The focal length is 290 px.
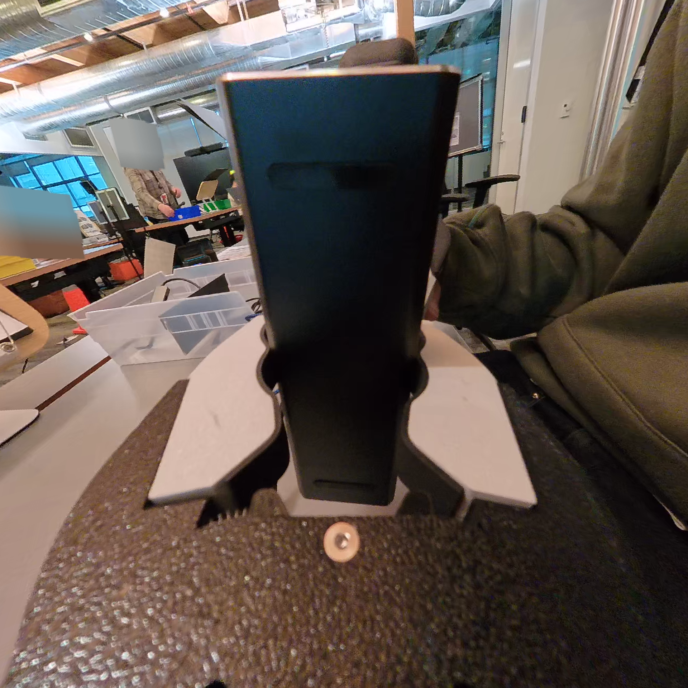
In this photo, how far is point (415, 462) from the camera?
0.230 feet

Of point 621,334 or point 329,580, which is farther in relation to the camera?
point 621,334

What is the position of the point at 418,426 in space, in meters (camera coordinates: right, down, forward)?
(0.019, 0.021, 0.075)

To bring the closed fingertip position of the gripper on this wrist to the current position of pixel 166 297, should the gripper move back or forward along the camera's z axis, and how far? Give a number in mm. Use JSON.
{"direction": "forward", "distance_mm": 425}

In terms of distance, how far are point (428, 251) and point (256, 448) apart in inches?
2.52

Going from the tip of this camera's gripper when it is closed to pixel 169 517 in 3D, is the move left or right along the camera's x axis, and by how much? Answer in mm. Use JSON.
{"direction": "left", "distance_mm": 33}

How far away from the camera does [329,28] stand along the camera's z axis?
4.30 m

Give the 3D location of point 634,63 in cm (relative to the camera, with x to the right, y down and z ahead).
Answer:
(250.4, -241.8, 249.2)

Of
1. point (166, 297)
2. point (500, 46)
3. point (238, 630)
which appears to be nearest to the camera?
point (238, 630)

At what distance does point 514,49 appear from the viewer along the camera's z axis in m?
3.32

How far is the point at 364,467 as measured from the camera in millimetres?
123

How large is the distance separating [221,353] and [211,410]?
1.06 inches

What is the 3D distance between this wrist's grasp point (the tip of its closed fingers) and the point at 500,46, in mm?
5354

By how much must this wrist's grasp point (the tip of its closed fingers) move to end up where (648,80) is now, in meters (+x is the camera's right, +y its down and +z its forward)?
(0.234, -0.192, 0.078)

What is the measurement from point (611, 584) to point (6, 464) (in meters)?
0.51

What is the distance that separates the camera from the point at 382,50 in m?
0.15

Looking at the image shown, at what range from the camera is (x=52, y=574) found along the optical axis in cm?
4.8

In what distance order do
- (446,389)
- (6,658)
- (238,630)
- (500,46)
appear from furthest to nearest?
(500,46), (6,658), (446,389), (238,630)

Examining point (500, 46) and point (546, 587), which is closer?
point (546, 587)

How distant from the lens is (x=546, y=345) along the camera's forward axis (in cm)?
27.1

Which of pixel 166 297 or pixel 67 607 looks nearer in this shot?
pixel 67 607

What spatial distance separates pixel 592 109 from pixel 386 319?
4.48 meters

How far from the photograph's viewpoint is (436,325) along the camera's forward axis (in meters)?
0.40

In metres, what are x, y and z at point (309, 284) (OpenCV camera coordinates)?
(-0.009, -0.016, 0.080)

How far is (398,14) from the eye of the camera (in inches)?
113.42

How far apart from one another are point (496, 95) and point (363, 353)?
206.78 inches

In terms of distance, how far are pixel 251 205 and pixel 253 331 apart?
2.10 inches
